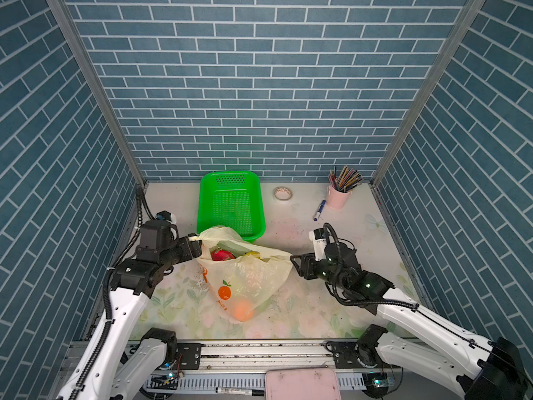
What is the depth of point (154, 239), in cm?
53.4
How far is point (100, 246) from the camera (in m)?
0.932
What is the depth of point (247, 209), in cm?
112.5
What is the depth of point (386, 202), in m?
1.197
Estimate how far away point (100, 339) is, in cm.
41.7
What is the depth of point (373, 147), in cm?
112.1
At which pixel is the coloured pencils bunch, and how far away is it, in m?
(347, 179), 1.064 m
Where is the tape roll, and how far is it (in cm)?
(282, 194), 118.1 cm
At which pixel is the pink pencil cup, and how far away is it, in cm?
(335, 199), 109.9 cm
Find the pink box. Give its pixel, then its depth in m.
(276, 380), 0.692 m
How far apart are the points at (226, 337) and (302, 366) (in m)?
0.249
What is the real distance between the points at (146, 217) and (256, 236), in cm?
52.3
